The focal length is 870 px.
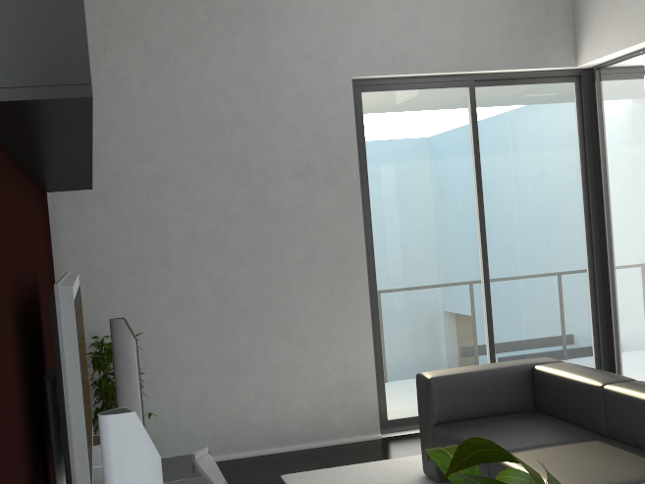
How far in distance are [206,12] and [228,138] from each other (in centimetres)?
91

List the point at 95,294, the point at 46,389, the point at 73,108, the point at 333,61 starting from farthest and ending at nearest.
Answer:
the point at 333,61 → the point at 95,294 → the point at 46,389 → the point at 73,108

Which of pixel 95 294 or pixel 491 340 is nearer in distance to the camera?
pixel 95 294

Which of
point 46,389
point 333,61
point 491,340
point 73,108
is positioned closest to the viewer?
point 73,108

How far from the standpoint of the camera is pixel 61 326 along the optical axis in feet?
9.49

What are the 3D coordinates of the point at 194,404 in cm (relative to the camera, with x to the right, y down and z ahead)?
(-91, 117, 617)

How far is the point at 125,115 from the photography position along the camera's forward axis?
6.06 metres

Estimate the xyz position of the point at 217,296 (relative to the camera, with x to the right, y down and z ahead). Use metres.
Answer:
(-0.75, 0.39, 6.22)

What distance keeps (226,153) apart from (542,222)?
103 inches

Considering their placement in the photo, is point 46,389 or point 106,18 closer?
point 46,389

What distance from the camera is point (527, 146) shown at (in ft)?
22.9

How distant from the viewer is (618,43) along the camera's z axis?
21.1 feet

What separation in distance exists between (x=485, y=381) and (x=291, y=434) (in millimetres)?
1698

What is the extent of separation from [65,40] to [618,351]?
232 inches

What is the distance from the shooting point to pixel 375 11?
6.54m

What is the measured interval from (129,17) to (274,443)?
3.21m

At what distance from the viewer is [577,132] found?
7.10 m

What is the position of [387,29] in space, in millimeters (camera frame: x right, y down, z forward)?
(482, -1584, 6560)

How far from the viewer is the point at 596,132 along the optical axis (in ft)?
23.1

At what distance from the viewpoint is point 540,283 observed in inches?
276

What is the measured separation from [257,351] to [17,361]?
140 inches

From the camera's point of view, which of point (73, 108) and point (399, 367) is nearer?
point (73, 108)

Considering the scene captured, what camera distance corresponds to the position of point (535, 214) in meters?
7.01
